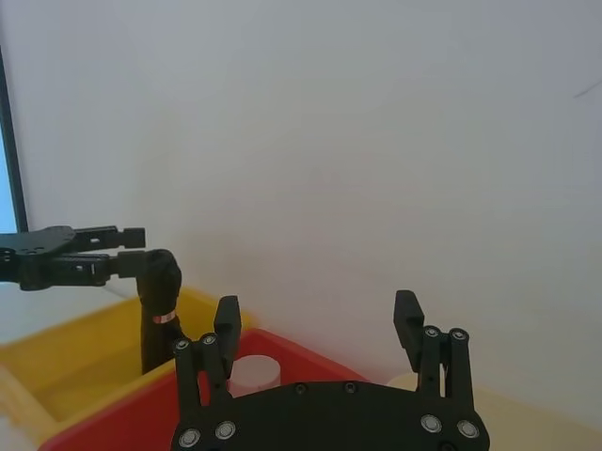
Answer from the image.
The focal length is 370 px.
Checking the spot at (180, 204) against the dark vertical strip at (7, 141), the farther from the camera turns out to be the dark vertical strip at (7, 141).
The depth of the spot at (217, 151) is 485 mm.
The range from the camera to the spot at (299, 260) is 449 mm.
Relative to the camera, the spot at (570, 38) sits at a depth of 267 mm.
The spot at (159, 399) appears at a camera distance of 348 mm.
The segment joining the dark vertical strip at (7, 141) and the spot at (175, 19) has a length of 566 mm.
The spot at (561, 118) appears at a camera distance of 279 mm.
